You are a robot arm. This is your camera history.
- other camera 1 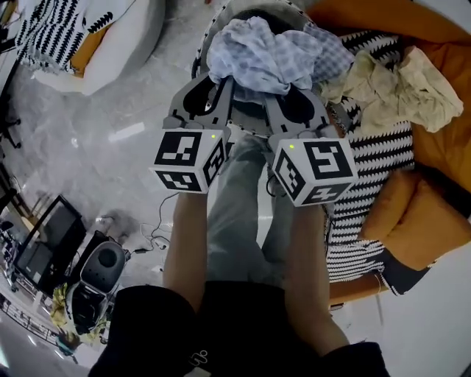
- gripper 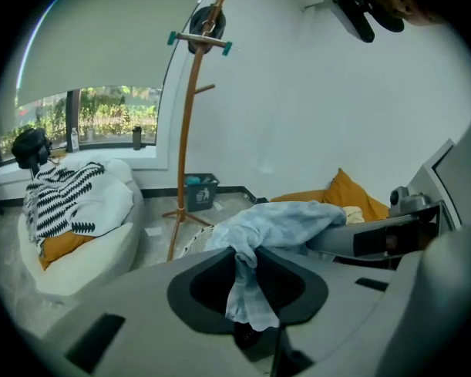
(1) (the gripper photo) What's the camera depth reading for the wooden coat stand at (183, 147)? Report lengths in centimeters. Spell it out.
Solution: forty-six centimetres
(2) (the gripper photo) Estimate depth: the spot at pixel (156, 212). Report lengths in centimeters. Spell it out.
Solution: seventy-eight centimetres
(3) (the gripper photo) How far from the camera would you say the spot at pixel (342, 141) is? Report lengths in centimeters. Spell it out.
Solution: sixty centimetres
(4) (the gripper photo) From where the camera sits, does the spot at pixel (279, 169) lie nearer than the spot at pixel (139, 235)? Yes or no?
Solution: no
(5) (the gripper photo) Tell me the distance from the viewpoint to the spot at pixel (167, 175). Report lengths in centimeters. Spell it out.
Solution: eighty-eight centimetres
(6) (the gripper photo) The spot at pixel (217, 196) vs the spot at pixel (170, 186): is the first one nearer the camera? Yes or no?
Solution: no
